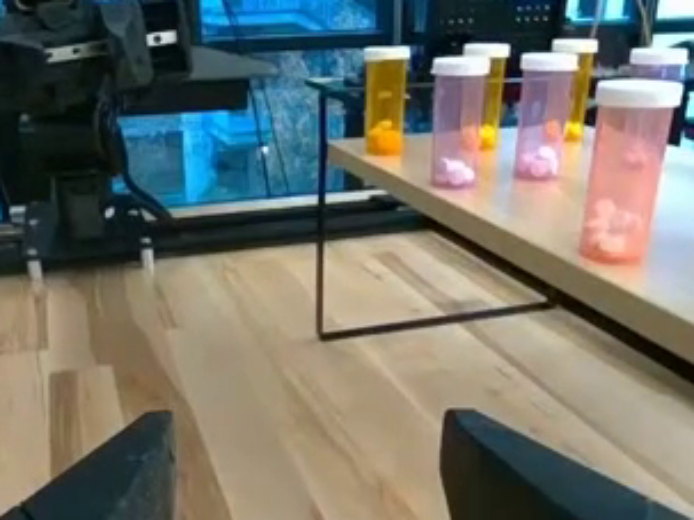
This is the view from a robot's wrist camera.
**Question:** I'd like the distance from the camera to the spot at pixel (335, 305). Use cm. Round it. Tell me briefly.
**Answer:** Looks like 63 cm.

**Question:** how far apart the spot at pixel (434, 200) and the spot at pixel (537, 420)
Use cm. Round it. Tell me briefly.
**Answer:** My estimate is 17 cm.

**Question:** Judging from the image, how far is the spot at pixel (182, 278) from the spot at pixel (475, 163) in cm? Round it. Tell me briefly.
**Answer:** Straight line: 35 cm.

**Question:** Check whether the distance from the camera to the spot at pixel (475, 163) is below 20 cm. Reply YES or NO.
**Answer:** NO.

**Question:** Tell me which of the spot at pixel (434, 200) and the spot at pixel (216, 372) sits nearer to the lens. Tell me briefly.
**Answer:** That would be the spot at pixel (434, 200).

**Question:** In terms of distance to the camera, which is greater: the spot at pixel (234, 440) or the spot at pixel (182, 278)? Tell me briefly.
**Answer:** My answer is the spot at pixel (182, 278).

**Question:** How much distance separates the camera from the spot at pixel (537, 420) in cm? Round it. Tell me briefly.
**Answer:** 47 cm from the camera.

